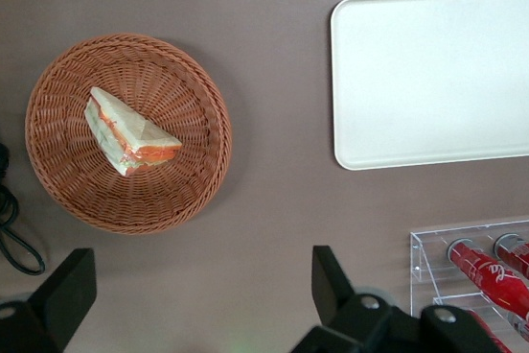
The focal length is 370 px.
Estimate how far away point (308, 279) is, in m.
0.647
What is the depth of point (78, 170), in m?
0.576
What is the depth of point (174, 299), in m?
0.646
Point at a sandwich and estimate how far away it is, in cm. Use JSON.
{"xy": [133, 144], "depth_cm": 46.1}
